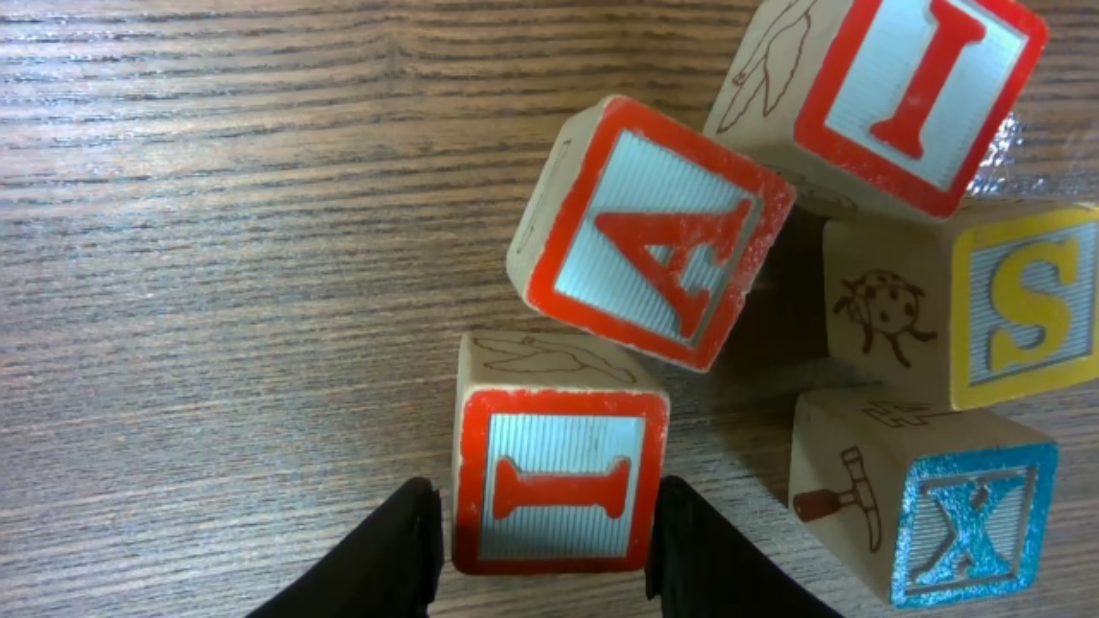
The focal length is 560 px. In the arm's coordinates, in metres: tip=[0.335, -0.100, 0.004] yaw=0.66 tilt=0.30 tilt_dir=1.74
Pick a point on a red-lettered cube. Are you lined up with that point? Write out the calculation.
Red-lettered cube: at (871, 88)
Spot straight below the gripper: (545, 507)
Gap right in the picture ≈ 0.042 m
Gap up in the picture ≈ 0.067 m
Picture right, in the arm's axes = (cos(yaw), sin(yaw)) = (cos(0.66), sin(0.66)) = (0.790, 0.613)
Picture up, in the arm's axes = (-sin(yaw), cos(yaw)) = (-0.613, 0.790)
Move = gap right * picture right + gap up * picture up = 0.042 * (0.790, 0.613) + 0.067 * (-0.613, 0.790) = (-0.008, 0.079) m
Target = tip + move = (0.335, -0.100) + (-0.008, 0.079) = (0.327, -0.021) m
Length of the move = sqrt((-0.008)^2 + 0.079^2) = 0.079 m
Lined up (within 0.02 m)? 0.079 >= 0.02, so no
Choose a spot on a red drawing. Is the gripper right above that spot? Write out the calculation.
Red drawing: at (524, 490)
Spot straight below the gripper: (545, 507)
Gap right in the picture ≈ -0.005 m
Gap up in the picture ≈ 0.010 m
Picture right, in the arm's axes = (cos(yaw), sin(yaw)) = (cos(0.66), sin(0.66)) = (0.790, 0.613)
Picture up, in the arm's axes = (-sin(yaw), cos(yaw)) = (-0.613, 0.790)
Move = gap right * picture right + gap up * picture up = -0.005 * (0.790, 0.613) + 0.010 * (-0.613, 0.790) = (-0.010, 0.005) m
Target = tip + move = (0.335, -0.100) + (-0.010, 0.005) = (0.325, -0.095) m
Length of the move = sqrt((-0.010)^2 + 0.005^2) = 0.011 m
Lined up (within 0.02 m)? 0.011 < 0.02, so yes
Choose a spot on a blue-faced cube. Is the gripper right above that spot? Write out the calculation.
Blue-faced cube: at (921, 479)
Spot straight below the gripper: (545, 507)
Gap right in the picture ≈ 0.060 m
Gap up in the picture ≈ 0.008 m
Picture right, in the arm's axes = (cos(yaw), sin(yaw)) = (cos(0.66), sin(0.66)) = (0.790, 0.613)
Picture up, in the arm's axes = (-sin(yaw), cos(yaw)) = (-0.613, 0.790)
Move = gap right * picture right + gap up * picture up = 0.060 * (0.790, 0.613) + 0.008 * (-0.613, 0.790) = (0.042, 0.043) m
Target = tip + move = (0.335, -0.100) + (0.042, 0.043) = (0.377, -0.057) m
Length of the move = sqrt(0.042^2 + 0.043^2) = 0.060 m
Lined up (within 0.02 m)? 0.060 >= 0.02, so no
